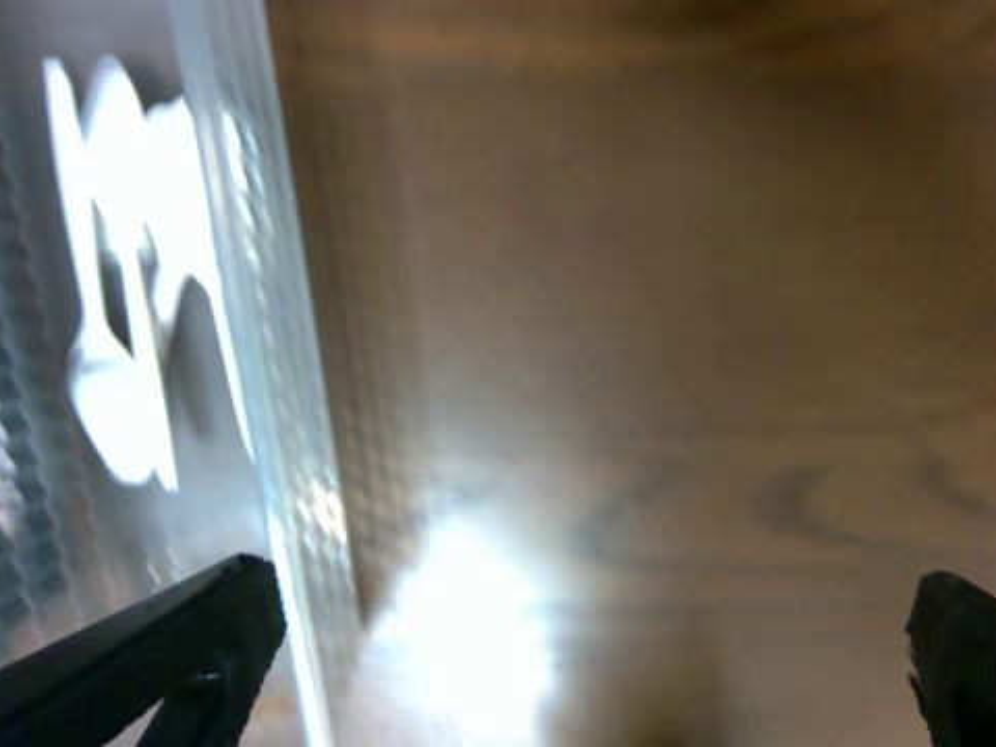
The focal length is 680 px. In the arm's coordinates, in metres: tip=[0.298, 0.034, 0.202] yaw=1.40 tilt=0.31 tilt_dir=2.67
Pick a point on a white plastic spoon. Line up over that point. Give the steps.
White plastic spoon: pixel (104, 386)
Spot straight below the gripper: (547, 382)
Offset right in the image: about -0.184 m
Offset up in the image: about 0.001 m
Image right, in the arm's axes = (cos(yaw), sin(yaw)) = (cos(1.40), sin(1.40)) = (0.170, 0.985)
Image up, in the arm's axes = (-sin(yaw), cos(yaw)) = (-0.985, 0.170)
Move = offset right * image right + offset up * image up = -0.184 * (0.170, 0.985) + 0.001 * (-0.985, 0.170) = (-0.032, -0.181) m
Goal = tip + move = (0.298, 0.034) + (-0.032, -0.181) = (0.266, -0.147) m
Length of the move = sqrt((-0.032)^2 + (-0.181)^2) = 0.184 m
Lined up to begin with (within 0.02 m)? 0.184 >= 0.02, so no
